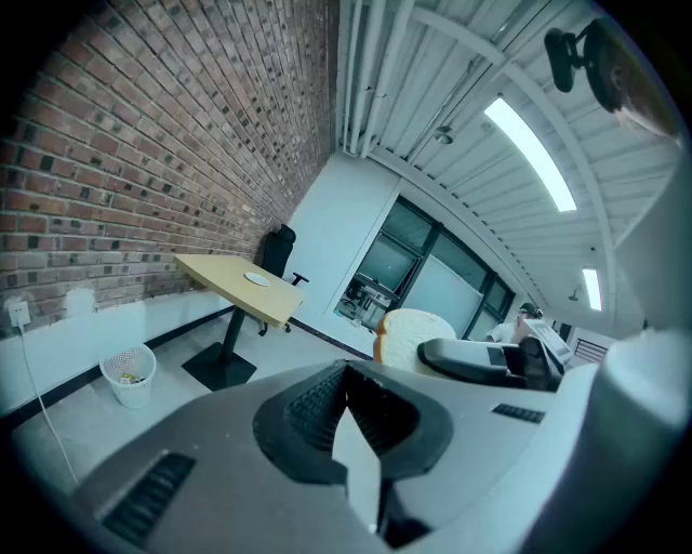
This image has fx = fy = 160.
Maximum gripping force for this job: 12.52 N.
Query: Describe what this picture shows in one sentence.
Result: A wide-angle view from a robot's gripper shows a room with a brick wall, a small table holding a white plate, a black office chair, a waste basket, and a slice of bread held by another gripper.
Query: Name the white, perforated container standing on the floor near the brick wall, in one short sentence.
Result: It is a waste basket.
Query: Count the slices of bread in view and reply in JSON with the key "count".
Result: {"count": 1}
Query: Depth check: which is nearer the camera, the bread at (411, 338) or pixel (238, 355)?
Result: the bread at (411, 338)
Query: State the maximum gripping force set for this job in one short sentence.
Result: The maximum gripping force is 12.52 N.
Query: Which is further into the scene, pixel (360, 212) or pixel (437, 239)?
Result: pixel (437, 239)
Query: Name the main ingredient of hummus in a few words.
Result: Chickpeas
